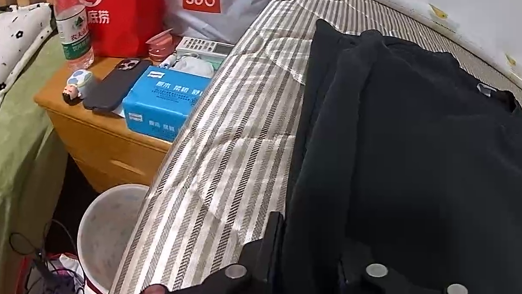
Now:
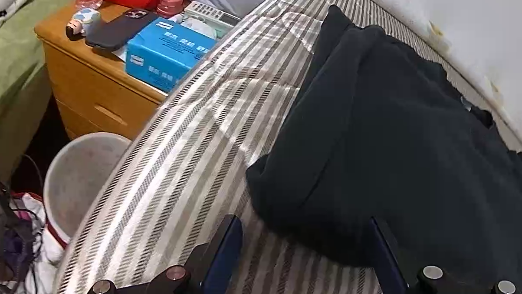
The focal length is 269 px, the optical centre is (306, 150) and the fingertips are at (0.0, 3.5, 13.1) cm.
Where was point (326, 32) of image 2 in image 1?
[316, 56]
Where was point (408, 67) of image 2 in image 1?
[414, 76]
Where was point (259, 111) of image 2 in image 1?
[248, 180]
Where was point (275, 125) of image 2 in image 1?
[267, 192]
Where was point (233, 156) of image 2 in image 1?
[226, 239]
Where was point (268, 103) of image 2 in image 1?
[257, 166]
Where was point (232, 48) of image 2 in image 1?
[212, 106]
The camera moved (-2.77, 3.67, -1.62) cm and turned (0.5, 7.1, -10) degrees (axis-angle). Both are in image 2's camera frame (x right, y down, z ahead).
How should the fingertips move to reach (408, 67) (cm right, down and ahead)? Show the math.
Match in image 1: (414, 76)
Lens distortion: too large to triangulate
Estimated depth ≈ 25.4 cm
Right of the camera ≈ 10.5 cm
Down from the camera ≈ -8.6 cm
From the fingertips = (right, down, depth) - fingertips = (10.5, -8.6, 25.4) - (0.0, 3.5, 13.1) = (10.5, -12.1, 12.3) cm
If I closed now, would that point be between the fingertips? no
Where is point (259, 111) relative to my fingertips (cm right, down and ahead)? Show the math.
Match in image 1: (248, 180)
Lens distortion: small
Corrected for the turn = (248, 180) rotated by (-0.5, -7.1, 10) degrees = (207, 170)
Shift in y = 170 - 111 = 59 px
Pixels from centre = 170 - 150 = 20 px
Depth = (focal length · move down - pixels from centre · move ahead) / shift = (269 · 3.67 - 20 · (-1.62)) / 59 = (987.23 - (-32.4)) / 59 = 1019.63 / 59 = 17.3 cm
Right of the camera = (x - centre x) · depth / focal length = (259 - 306) · 17.3 / 269 = -3.0 cm
Down from the camera = (y - centre y) · depth / focal length = (111 - 150) · 17.3 / 269 = -2.5 cm
From the fingertips = (right, down, depth) - fingertips = (-3.0, -2.5, 17.3) - (0.0, 3.5, 13.1) = (-3.0, -6.0, 4.2) cm
If I closed now, would that point be between the fingertips? no
